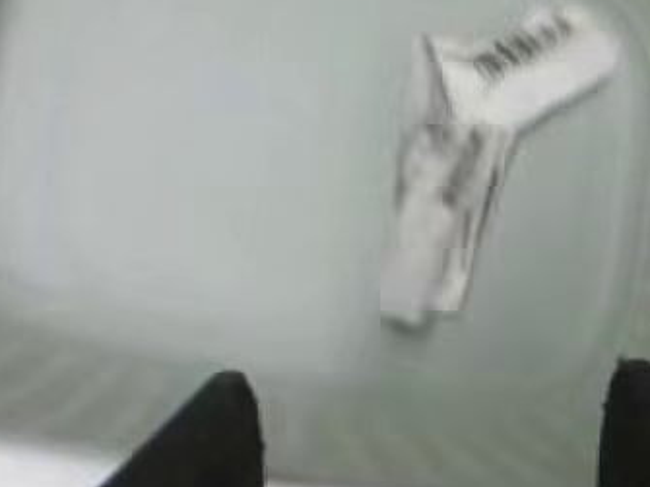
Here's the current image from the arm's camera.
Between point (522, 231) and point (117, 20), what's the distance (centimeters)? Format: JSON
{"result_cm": 11.4}
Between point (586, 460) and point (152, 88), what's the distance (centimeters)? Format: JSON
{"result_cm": 13.9}
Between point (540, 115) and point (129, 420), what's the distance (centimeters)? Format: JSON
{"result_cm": 12.4}
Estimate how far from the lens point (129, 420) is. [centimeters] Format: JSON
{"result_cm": 21.2}
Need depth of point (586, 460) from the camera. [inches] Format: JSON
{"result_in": 8.8}
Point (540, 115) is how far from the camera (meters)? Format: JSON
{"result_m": 0.242}
